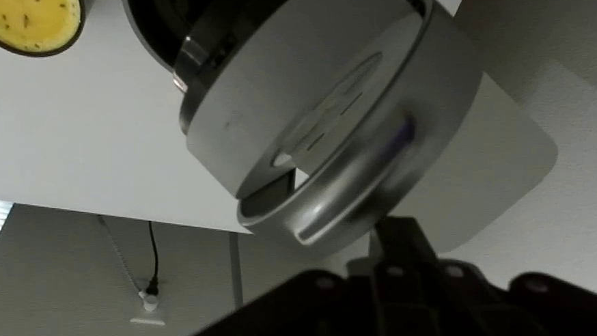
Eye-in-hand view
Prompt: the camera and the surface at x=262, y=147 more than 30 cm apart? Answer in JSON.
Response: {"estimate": false}

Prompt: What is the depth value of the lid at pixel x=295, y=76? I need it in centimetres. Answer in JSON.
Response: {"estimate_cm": 15.2}

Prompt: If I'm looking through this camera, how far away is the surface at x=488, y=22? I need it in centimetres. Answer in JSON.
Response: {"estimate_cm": 87.0}

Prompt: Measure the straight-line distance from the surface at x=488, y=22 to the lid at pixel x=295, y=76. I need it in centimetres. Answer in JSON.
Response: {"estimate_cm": 82.0}

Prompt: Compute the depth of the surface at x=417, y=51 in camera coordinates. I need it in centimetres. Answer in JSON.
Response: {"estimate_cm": 15.2}

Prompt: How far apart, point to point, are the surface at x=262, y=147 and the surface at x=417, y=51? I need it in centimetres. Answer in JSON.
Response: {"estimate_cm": 5.5}

